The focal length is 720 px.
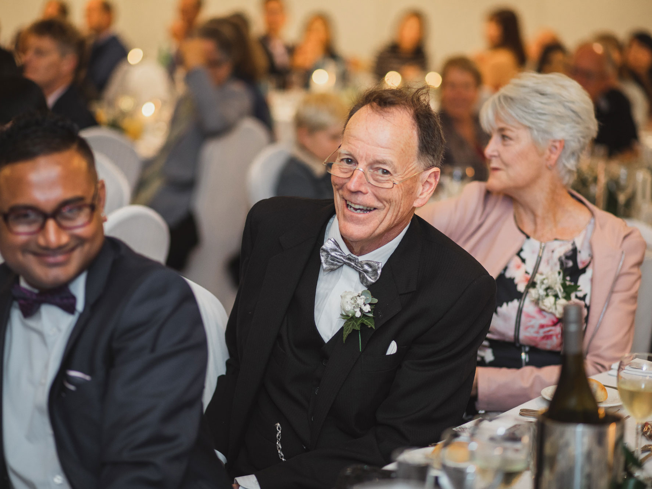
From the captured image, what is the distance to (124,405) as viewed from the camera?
134cm

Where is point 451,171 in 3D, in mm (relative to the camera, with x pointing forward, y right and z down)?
(4119, 717, -420)

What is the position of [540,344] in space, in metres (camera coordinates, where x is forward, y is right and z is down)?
(2.35, 0.70, 0.33)

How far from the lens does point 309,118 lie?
12.2ft

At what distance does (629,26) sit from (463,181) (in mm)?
8090

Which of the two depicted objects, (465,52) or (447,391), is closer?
(447,391)

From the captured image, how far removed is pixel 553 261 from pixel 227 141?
2.65 meters

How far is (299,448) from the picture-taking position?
1.82m

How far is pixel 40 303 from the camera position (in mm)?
1411

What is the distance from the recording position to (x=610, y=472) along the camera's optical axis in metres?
1.14

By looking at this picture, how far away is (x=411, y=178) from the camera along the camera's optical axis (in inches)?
72.7

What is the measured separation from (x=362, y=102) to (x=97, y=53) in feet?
22.5

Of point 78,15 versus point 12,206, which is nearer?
point 12,206

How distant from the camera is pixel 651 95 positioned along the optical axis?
8.26 metres

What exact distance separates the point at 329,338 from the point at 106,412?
66cm

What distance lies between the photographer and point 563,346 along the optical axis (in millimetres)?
1128

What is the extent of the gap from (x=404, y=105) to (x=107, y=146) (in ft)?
8.90

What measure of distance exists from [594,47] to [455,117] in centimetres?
113

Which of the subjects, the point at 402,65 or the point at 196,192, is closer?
the point at 196,192

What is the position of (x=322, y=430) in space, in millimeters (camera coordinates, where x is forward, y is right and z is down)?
(1812, -8, 469)

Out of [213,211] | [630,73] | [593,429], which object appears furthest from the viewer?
[630,73]

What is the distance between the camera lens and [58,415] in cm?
139

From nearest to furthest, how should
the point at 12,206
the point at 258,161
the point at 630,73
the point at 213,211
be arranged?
1. the point at 12,206
2. the point at 258,161
3. the point at 213,211
4. the point at 630,73
